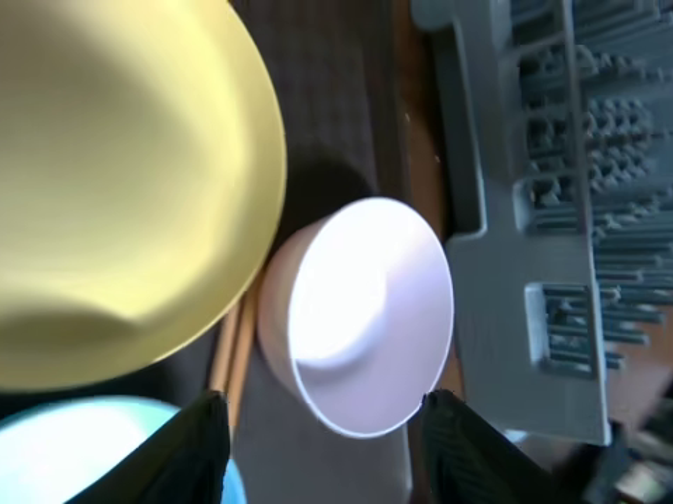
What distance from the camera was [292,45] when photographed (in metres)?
0.26

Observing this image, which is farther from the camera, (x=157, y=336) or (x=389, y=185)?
(x=389, y=185)

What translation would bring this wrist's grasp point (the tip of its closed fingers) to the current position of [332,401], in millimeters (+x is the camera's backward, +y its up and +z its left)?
(-150, -47, -2)

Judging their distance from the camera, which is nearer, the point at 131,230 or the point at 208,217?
the point at 131,230

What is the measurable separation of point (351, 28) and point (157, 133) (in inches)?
5.97

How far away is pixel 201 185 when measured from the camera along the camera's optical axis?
215mm

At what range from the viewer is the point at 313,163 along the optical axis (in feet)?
0.87

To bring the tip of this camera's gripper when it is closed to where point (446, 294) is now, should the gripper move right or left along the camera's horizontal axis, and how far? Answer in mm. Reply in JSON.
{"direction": "right", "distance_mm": 68}

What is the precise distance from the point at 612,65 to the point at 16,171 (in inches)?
25.39

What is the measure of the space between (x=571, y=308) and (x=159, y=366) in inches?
9.94

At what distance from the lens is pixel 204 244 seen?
0.22 meters

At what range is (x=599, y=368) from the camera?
29.0 cm

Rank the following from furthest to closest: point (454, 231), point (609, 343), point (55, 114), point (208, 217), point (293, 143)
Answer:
point (609, 343) > point (454, 231) > point (293, 143) > point (208, 217) > point (55, 114)

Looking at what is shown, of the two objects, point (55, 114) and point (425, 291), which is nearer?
point (55, 114)

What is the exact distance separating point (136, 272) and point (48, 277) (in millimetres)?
34

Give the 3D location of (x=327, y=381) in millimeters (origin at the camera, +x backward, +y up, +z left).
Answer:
(-263, -75, 6)

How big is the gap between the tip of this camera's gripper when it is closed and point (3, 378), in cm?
12.3

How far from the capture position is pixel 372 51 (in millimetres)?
299

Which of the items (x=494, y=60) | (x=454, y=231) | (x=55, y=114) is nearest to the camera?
(x=55, y=114)

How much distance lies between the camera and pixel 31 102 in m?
0.17

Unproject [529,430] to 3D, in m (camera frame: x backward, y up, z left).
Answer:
(-0.332, -0.130, -0.139)

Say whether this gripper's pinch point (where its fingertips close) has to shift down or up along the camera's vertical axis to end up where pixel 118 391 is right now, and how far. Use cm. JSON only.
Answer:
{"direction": "down", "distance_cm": 2.6}

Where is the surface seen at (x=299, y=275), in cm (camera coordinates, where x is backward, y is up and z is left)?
(-19.7, -1.0, 1.6)

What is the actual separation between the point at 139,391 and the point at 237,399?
0.05 m

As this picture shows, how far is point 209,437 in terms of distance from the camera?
0.08 metres

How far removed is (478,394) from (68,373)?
0.956 feet

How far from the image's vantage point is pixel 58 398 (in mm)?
175
